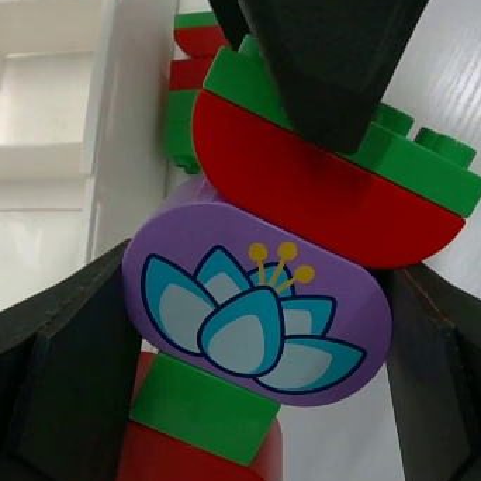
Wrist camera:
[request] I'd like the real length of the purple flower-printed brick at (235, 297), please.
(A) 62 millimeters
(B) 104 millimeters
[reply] A
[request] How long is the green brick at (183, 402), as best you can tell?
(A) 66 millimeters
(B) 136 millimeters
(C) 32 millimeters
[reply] C
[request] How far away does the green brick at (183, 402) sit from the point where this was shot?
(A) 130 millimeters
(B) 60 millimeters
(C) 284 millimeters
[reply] A
